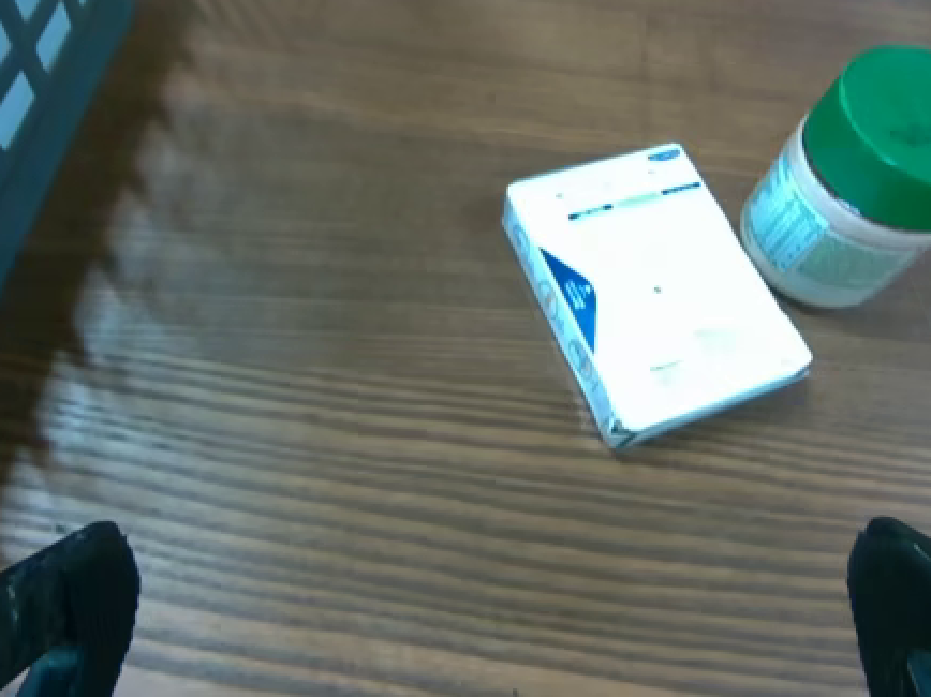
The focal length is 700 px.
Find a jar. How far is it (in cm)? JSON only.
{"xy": [908, 146], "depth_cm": 22.6}
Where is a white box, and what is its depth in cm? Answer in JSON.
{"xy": [678, 339], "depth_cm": 25.2}
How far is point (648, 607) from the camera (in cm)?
23.1
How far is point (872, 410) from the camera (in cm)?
27.4
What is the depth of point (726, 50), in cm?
36.5
